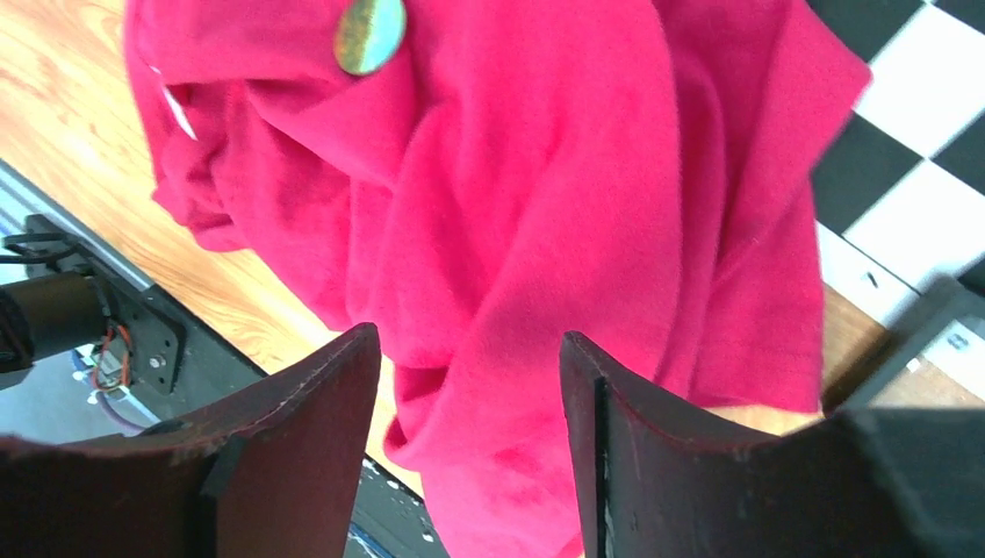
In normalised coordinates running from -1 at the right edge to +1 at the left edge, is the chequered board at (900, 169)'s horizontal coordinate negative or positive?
negative

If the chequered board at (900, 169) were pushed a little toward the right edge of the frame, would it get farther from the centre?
yes

